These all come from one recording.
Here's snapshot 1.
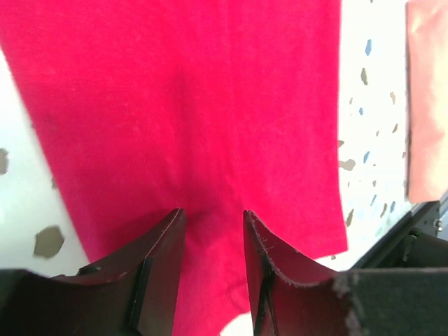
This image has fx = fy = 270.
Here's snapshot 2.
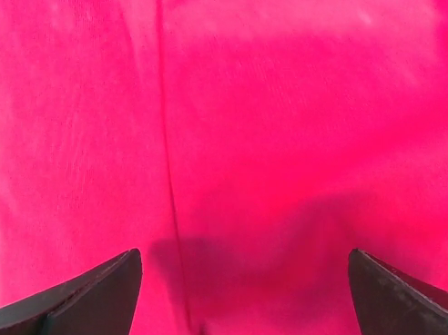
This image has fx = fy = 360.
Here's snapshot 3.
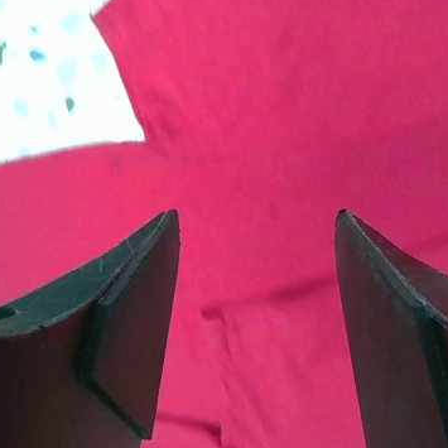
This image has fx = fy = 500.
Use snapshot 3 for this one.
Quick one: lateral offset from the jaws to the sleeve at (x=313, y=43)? right 1.2 inches
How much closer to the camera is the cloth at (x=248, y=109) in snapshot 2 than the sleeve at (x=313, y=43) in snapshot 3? 4.9 inches
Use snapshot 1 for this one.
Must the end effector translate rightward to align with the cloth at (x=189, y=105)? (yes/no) no
